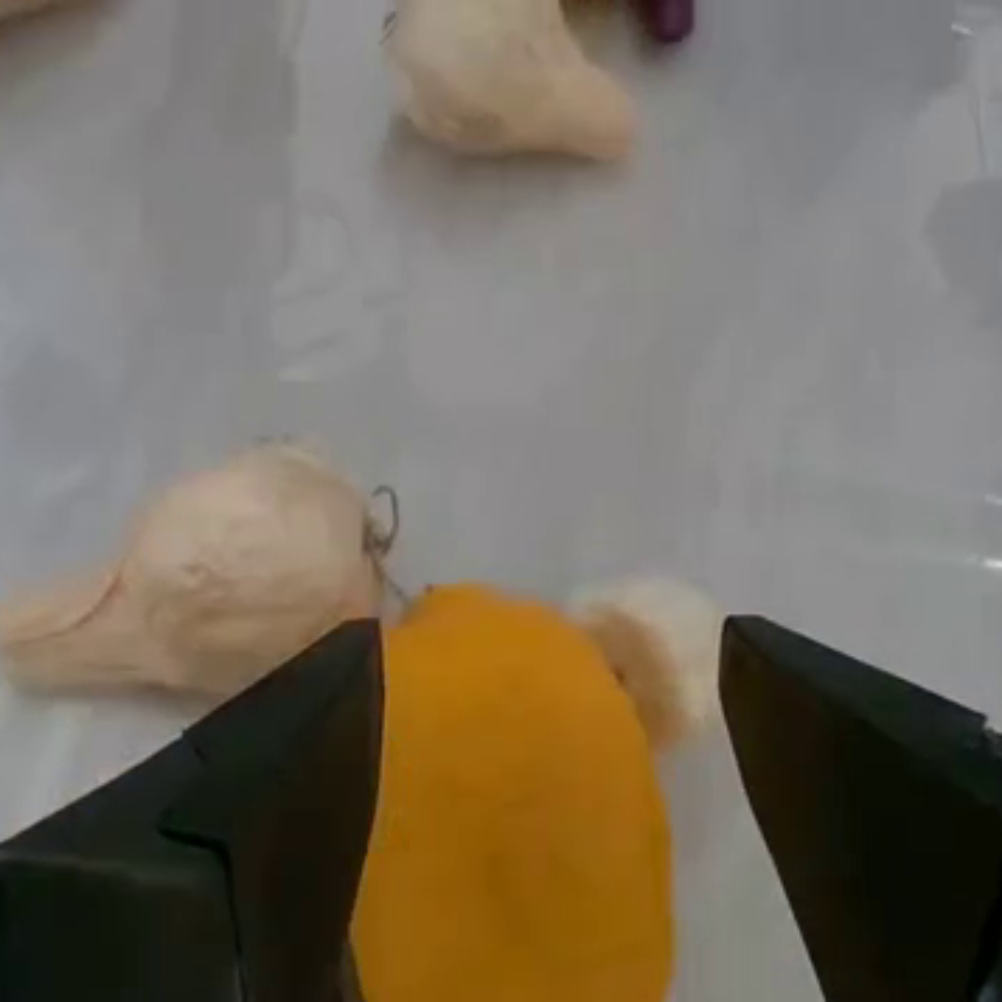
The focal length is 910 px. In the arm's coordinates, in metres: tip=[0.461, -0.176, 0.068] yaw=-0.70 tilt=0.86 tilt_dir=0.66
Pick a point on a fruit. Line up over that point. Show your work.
Fruit: at (512, 829)
Going straight down, the gripper lands at: (476, 745)
Error right in the picture ≈ 0.005 m
Error up in the picture ≈ -0.013 m
Picture right, in the arm's axes = (cos(yaw), sin(yaw)) = (cos(-0.70), sin(-0.70)) = (0.765, -0.644)
Picture up, in the arm's axes = (-sin(yaw), cos(yaw)) = (0.644, 0.765)
Move = error right × picture right + error up × picture up = 0.005 × (0.765, -0.644) + (-0.013) × (0.644, 0.765) = (-0.005, -0.013) m
New position = tip + move = (0.461, -0.176) + (-0.005, -0.013) = (0.456, -0.189) m
Distance to move = √((-0.005)² + (-0.013)²) = 0.014 m
Already lined up (within 0.02 m)? 0.014 < 0.02, so yes
